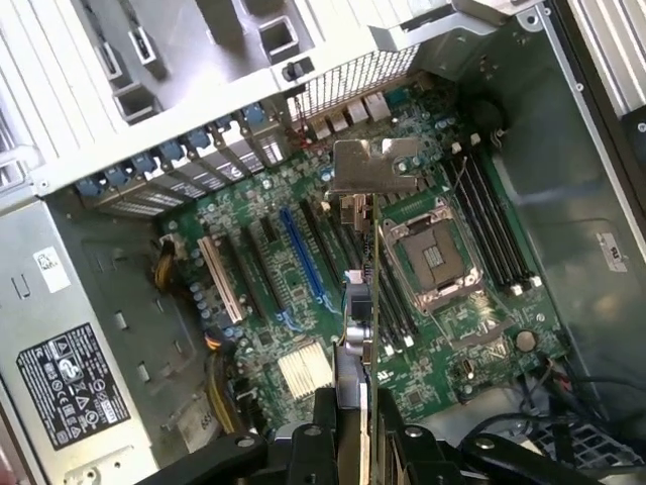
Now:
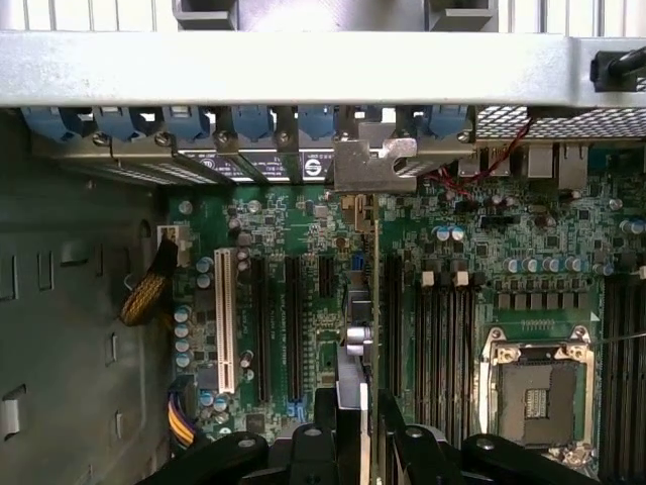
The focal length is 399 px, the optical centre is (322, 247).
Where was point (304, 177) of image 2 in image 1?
[233, 179]
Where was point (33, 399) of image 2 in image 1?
[127, 318]
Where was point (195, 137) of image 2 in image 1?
[152, 170]
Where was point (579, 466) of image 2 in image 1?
[478, 284]
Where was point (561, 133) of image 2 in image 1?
[358, 91]
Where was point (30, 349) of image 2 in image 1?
[117, 295]
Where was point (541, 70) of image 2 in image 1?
[262, 85]
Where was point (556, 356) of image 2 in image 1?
[432, 221]
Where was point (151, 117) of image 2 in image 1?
[130, 170]
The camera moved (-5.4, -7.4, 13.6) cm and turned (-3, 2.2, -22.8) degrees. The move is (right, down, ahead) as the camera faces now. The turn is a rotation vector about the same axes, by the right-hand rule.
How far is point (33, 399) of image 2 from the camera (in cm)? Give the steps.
Match in image 1: (127, 318)
Lens distortion: small
Without the rotation = (127, 318) rotated by (3, -2.2, 22.8) degrees = (100, 213)
Parallax in y = 213 - 399 = -186 px
Pixels from centre = 213 - 247 = -34 px
Depth = (focal length · move down - pixels from centre · move ahead) / parallax = (399 · (-7.4) - (-34) · 13.6) / (-186) = (-2952.6 - (-462.4)) / (-186) = -2490.2 / (-186) = 13.4 cm
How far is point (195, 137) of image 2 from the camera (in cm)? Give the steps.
Match in image 1: (152, 170)
Lens distortion: small
Without the rotation = (152, 170) rotated by (3, -2.2, 22.8) degrees = (180, 82)
Parallax in y = 82 - 137 = -55 px
Pixels from centre = 82 - 247 = -165 px
Depth = (focal length · move down - pixels from centre · move ahead) / parallax = (399 · (-7.4) - (-165) · 13.6) / (-55) = (-2952.6 - (-2244)) / (-55) = -708.6 / (-55) = 12.9 cm
